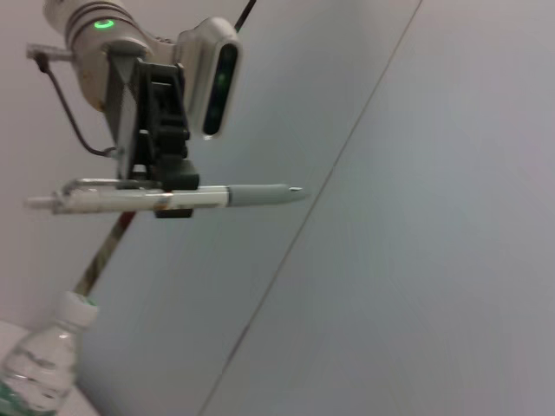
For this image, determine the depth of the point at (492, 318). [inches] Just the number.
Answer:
19.3
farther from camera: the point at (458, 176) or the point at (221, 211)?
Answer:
point at (221, 211)
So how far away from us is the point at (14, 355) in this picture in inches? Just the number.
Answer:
16.4
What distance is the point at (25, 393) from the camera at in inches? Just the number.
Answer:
16.0
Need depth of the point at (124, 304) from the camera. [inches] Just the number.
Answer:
34.1
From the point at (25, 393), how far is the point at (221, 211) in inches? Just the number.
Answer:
17.3
